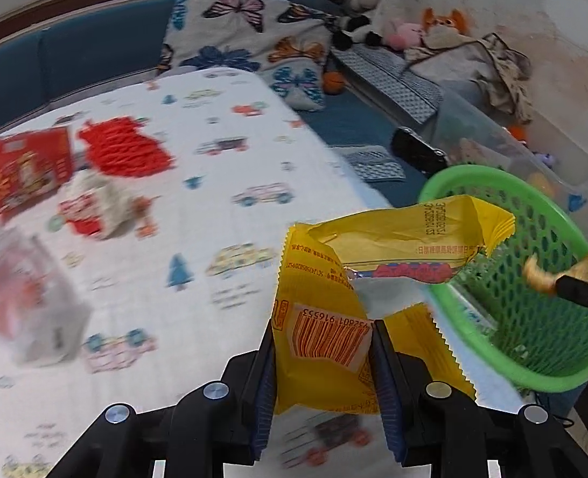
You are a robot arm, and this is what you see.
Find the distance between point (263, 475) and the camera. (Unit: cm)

The camera is 15 cm from point (263, 475).

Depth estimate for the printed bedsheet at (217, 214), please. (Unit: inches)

Close to 11 in.

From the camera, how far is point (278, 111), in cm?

Close to 39 cm.

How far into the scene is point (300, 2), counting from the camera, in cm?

That's 105 cm.

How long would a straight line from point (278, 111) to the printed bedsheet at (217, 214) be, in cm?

My estimate is 19 cm.

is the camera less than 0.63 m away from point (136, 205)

Yes.

